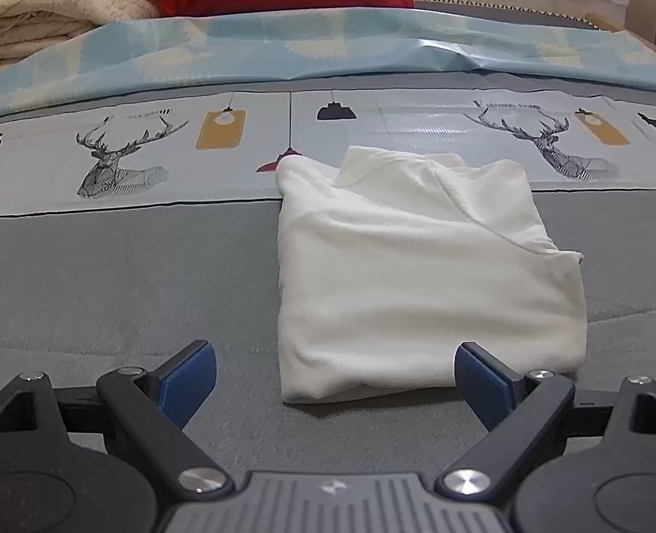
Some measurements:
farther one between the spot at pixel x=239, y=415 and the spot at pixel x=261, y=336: The spot at pixel x=261, y=336.
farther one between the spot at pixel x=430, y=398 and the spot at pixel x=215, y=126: The spot at pixel x=215, y=126.
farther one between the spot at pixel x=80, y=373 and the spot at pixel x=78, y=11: The spot at pixel x=78, y=11.
